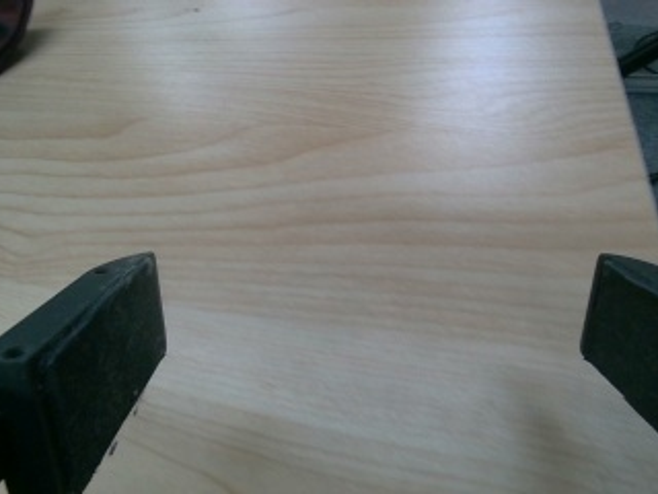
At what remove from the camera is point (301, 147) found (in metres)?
0.17

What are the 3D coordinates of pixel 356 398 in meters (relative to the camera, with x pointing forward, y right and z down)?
(0.117, 0.007, 0.040)

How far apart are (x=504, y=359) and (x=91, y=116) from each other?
0.20m

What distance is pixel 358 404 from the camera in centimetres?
11.6

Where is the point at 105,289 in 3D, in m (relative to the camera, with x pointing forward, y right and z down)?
(0.077, -0.038, 0.007)

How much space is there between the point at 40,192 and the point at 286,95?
0.11 meters

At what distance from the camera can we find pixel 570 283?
5.06 inches

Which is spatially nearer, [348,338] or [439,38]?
[348,338]

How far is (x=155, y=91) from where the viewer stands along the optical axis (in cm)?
20.8

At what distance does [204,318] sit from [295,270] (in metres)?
0.03

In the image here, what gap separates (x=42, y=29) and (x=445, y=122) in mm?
238

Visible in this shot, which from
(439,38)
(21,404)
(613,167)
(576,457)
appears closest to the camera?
(21,404)

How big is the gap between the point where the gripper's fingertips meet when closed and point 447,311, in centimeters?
3.0

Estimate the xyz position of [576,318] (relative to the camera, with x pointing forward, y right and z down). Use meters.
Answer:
(0.122, 0.069, 0.020)

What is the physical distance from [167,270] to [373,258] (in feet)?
0.22

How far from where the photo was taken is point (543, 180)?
15.1cm

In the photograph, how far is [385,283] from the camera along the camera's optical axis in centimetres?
13.5

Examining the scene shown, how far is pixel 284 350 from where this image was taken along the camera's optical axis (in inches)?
5.00

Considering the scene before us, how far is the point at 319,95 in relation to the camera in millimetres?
192

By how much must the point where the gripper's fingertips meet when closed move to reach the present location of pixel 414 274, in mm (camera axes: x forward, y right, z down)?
(23, 15, 2)

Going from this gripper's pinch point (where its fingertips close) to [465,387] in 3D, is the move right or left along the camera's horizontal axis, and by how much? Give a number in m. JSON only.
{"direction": "right", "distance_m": 0.025}

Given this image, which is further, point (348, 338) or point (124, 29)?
point (124, 29)

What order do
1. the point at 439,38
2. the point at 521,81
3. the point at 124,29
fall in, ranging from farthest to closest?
the point at 124,29 > the point at 439,38 > the point at 521,81

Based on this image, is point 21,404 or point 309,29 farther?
point 309,29

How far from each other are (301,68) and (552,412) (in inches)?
6.69

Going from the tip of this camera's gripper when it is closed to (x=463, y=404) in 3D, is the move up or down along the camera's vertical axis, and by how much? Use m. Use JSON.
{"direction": "down", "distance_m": 0.034}

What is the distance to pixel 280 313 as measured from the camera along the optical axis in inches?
5.26
